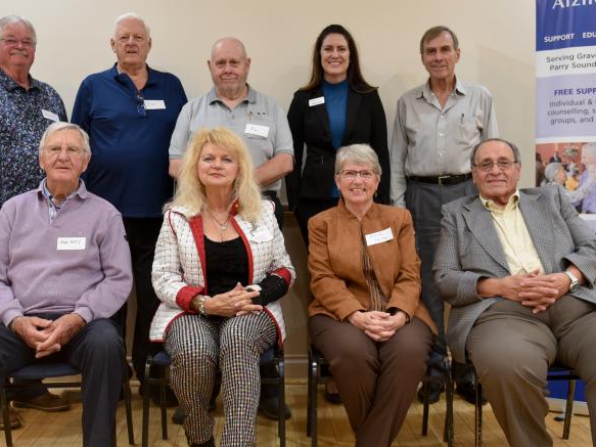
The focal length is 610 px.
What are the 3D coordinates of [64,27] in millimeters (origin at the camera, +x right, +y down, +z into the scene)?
(-1332, -1123, 3499)

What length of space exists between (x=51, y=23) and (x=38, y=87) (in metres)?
0.68

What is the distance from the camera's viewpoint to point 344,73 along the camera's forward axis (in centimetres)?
318

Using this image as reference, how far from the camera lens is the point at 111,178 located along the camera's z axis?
3028 mm

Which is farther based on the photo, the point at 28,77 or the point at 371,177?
the point at 28,77

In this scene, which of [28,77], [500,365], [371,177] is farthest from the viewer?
[28,77]

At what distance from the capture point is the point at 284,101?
11.7ft

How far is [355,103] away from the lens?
3.12 m

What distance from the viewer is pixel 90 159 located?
9.19 feet

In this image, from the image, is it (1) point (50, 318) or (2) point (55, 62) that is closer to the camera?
(1) point (50, 318)

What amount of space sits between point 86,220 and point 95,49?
1496 mm

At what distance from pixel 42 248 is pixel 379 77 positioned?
6.96ft

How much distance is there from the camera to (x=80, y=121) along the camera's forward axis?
3.12 metres

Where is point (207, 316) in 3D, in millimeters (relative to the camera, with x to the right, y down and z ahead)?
(-350, 358, 2353)

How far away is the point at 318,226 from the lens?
8.47ft

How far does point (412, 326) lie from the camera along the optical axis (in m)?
2.37

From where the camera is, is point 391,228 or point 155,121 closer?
point 391,228

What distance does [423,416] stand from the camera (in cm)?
278

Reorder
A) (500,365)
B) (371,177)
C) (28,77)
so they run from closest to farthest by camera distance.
(500,365) → (371,177) → (28,77)

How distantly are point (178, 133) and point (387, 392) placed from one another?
1.61m

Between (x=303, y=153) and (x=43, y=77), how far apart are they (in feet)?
5.15

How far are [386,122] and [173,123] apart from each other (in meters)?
1.20

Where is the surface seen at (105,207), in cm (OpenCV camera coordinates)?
(-79, -7, 250)
